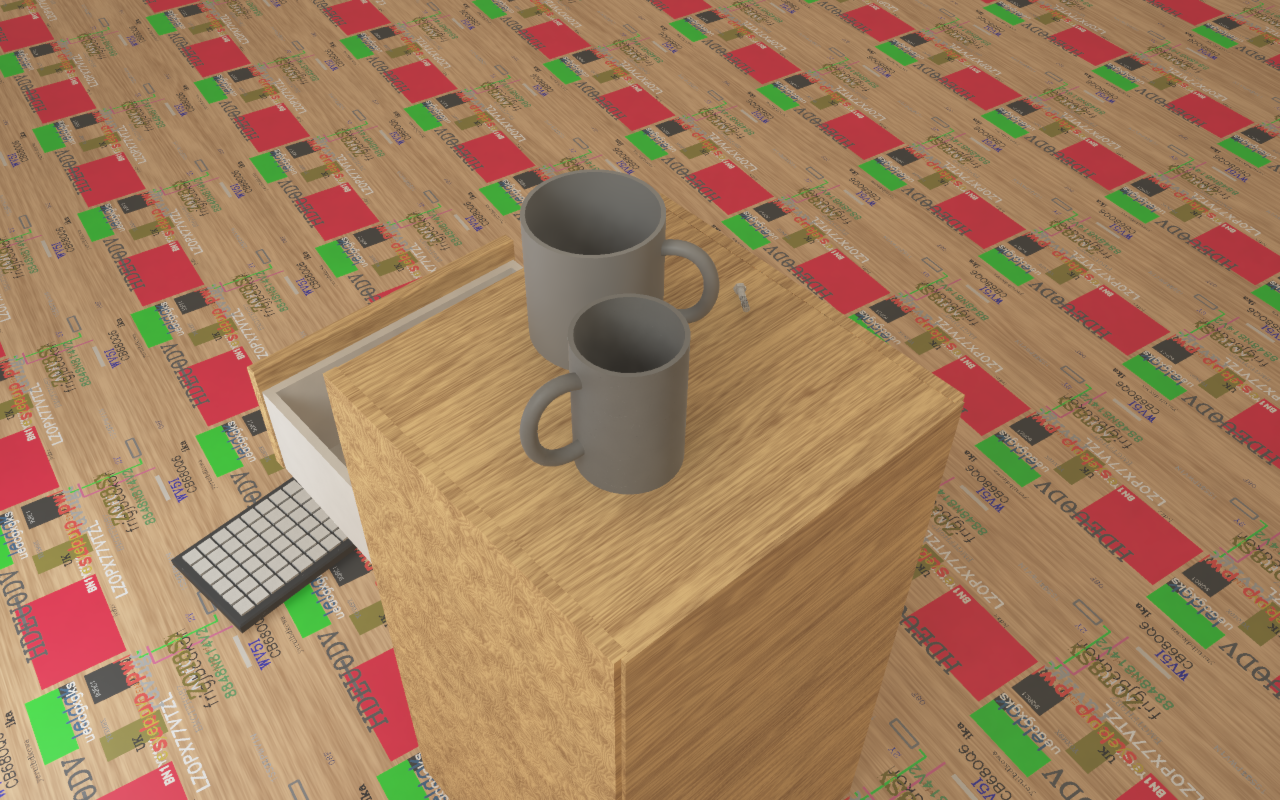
Does the mug at column 597, row 228 lie farther from the camera than the point at column 588, row 331?
Answer: yes
Which of the bolt at column 742, row 296 and the point at column 633, row 381 is at the front, depth-wise?
Answer: the point at column 633, row 381
I want to know how far the bolt at column 742, row 296 is from the point at column 913, row 661.
Answer: 0.587 meters
what depth is the point at column 913, row 661 at
Answer: 1.237 meters
What's the depth of the point at column 562, row 675 in this frame?
Answer: 0.690 meters
Find the depth of the point at column 642, row 270.
Answer: 0.720 meters
how far between the mug at column 597, row 228 and the point at column 205, row 557
Answer: 0.740 meters
